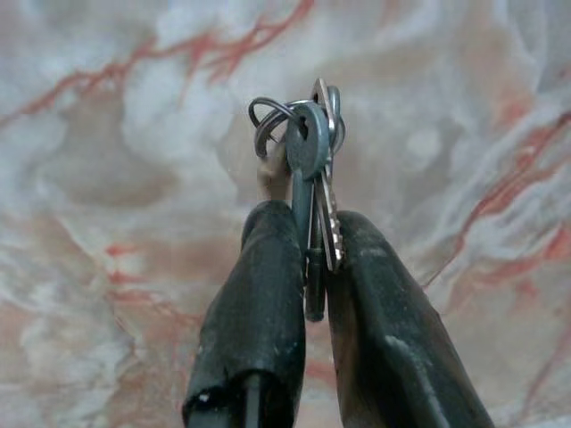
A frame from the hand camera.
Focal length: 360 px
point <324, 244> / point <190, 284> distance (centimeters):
19
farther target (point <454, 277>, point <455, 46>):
point <454, 277>
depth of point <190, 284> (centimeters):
25
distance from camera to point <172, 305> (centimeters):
26
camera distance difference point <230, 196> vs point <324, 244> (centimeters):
14
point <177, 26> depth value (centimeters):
17
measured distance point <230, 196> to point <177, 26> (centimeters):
10
